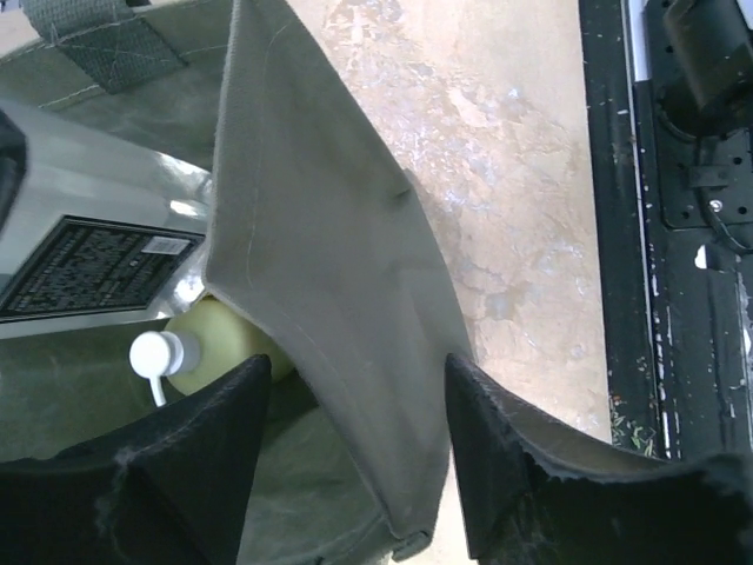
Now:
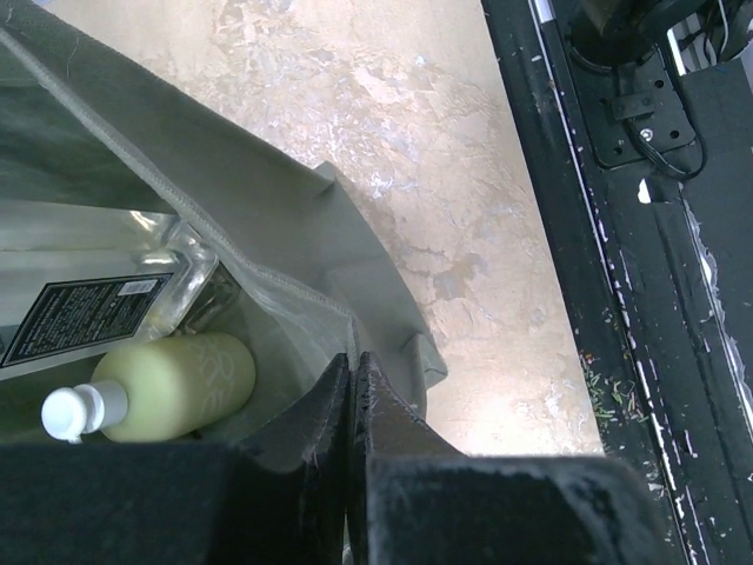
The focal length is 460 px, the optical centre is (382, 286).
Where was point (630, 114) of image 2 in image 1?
[704, 184]
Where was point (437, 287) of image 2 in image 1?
[487, 306]
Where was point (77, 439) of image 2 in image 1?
[156, 380]
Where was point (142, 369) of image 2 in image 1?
[216, 327]
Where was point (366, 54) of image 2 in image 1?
[463, 77]
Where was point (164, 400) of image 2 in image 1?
[230, 360]
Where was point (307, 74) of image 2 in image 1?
[404, 84]
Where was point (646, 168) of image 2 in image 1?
[708, 236]
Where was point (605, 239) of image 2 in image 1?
[655, 293]
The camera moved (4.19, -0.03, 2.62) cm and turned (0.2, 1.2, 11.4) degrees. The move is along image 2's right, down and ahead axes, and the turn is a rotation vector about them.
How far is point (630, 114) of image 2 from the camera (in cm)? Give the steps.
Match in image 1: (704, 184)
Lens distortion: small
Without the rotation = (704, 184) rotated by (-0.2, -1.2, -11.4) degrees = (664, 127)
Shift in x = 664 − 630 = 34 px
Pixels from centre = 664 − 382 = 282 px
Depth = (focal length × move right − pixels from centre × move ahead) / shift = (460 × 4.19 − 282 × 2.62) / 34 = (1927.4 − 738.84) / 34 = 1188.56 / 34 = 35.0 cm
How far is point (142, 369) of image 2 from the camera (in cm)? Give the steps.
Match in image 1: (216, 327)
Lens distortion: small
Without the rotation = (216, 327) rotated by (-0.2, -1.2, -11.4) degrees = (217, 362)
Shift in x = 217 − 142 = 75 px
Pixels from centre = 217 − 382 = -165 px
Depth = (focal length × move right − pixels from centre × move ahead) / shift = (460 × 4.19 − (-165) × 2.62) / 75 = (1927.4 − (-432.3)) / 75 = 2359.7 / 75 = 31.5 cm
